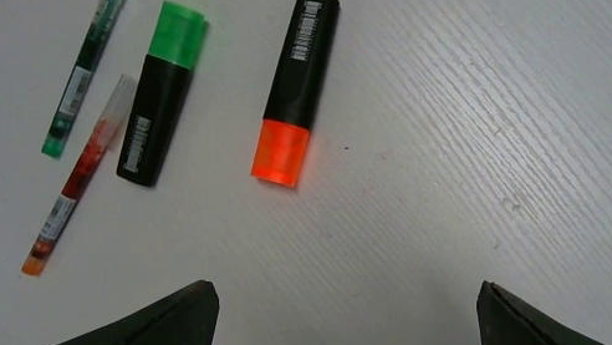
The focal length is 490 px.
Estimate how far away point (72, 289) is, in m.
0.309
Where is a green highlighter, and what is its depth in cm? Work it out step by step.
Pixel: (180, 33)
Opposite edges: (132, 180), (188, 8)
Size in pixels = √((188 - 132)² + (180 - 8)²) = 181 px
Physical size ≈ 10.3 cm
Depth = focal length × physical size / size in pixels = 490 × 10.3 / 181 = 27.9 cm
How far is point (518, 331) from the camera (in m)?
0.116
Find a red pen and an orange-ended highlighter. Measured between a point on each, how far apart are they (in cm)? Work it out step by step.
Red pen: at (113, 115), depth ≈ 28.9 cm
Orange-ended highlighter: at (290, 108), depth ≈ 26.2 cm
Gap across the image ≈ 11.0 cm
Depth gap = 28.9 - 26.2 = 2.7 cm
Total distance = √(gap across the image² + depth gap²) = √(11.0² + 2.7²) = 11.3 cm
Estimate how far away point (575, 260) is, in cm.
25.1
